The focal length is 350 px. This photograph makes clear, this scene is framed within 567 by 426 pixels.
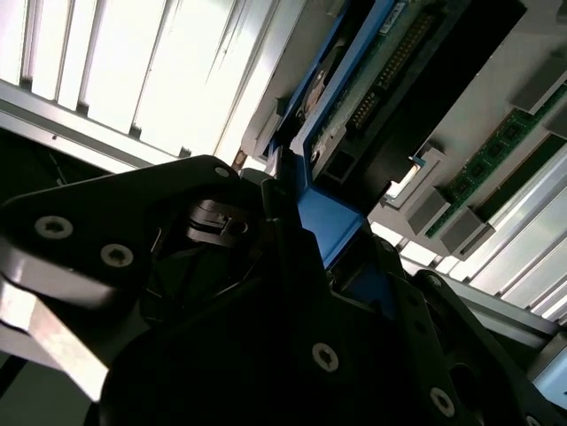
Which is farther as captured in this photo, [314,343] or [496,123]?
[496,123]

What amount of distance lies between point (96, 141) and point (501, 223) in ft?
1.114

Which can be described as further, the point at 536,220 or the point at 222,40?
the point at 536,220

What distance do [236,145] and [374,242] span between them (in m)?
0.172

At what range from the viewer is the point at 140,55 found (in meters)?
0.237

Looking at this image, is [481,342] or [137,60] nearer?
[481,342]

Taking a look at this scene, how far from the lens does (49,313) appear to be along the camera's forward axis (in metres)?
0.063

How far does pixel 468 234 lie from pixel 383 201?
71 mm

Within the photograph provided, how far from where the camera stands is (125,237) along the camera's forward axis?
0.073 metres

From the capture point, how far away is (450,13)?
0.315 ft

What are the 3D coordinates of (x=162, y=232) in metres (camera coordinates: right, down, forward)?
(-0.032, 0.006, 0.094)

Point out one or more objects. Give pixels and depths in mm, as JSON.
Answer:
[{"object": "disk", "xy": [359, 93], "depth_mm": 118}]

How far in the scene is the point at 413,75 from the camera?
0.102 m

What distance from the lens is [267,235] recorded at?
3.81 inches

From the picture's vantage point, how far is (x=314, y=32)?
0.737ft

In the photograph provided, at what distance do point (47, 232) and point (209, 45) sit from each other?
0.204 m

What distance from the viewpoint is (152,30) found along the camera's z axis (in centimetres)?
22.9

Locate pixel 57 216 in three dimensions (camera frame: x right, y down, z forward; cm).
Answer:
(-4.5, 0.1, 7.0)
